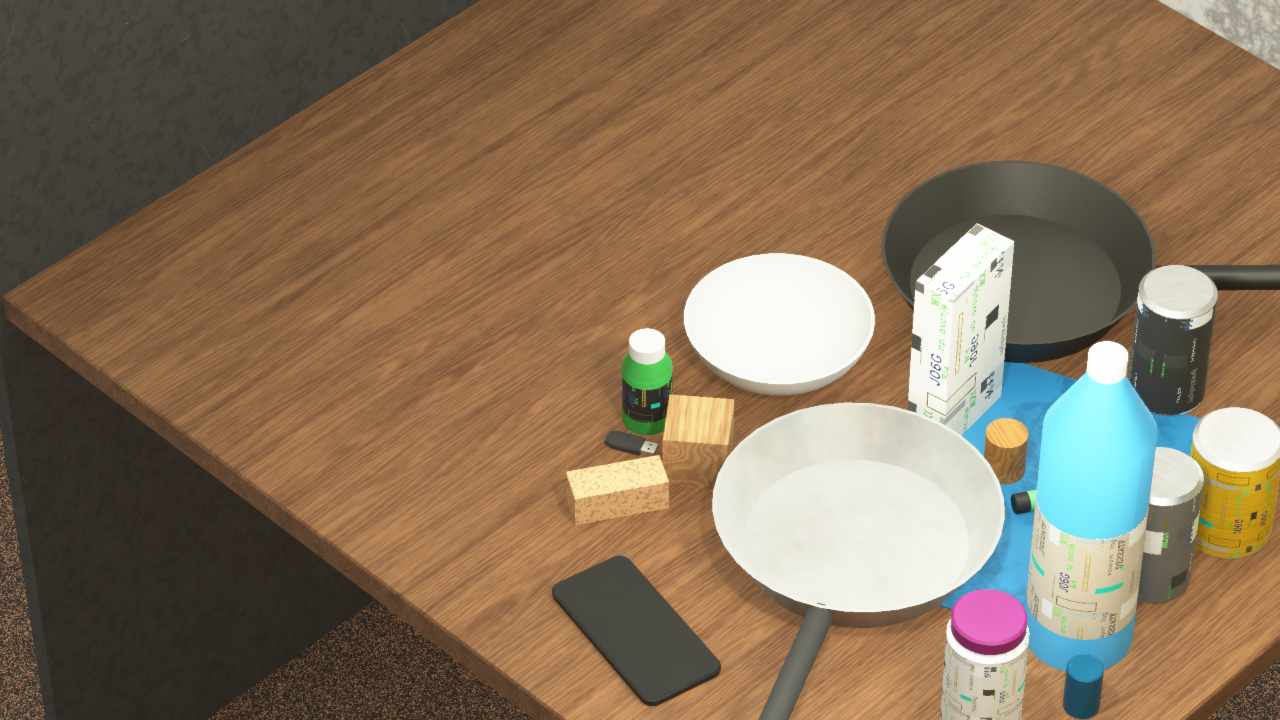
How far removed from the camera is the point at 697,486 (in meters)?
3.408

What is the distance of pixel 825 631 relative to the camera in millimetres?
3235

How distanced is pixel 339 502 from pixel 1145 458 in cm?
70.2

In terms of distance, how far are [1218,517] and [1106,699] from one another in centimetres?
19.0

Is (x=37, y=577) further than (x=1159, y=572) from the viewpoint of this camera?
Yes

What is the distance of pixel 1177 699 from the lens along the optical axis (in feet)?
10.625

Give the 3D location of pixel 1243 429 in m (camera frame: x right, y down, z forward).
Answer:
(0.491, 0.057, 3.303)

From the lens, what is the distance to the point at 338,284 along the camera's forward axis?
141.42 inches

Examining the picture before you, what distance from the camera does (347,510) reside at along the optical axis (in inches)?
133.50

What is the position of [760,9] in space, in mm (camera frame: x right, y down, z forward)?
(115, -334, 3871)

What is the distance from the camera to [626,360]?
3419 millimetres

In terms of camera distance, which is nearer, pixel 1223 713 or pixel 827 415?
pixel 827 415

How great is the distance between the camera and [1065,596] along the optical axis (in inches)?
126.04

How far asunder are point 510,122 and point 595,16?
174mm

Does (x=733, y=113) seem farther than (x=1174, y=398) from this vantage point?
Yes

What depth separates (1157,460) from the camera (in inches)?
128.32

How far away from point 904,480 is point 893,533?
63 millimetres

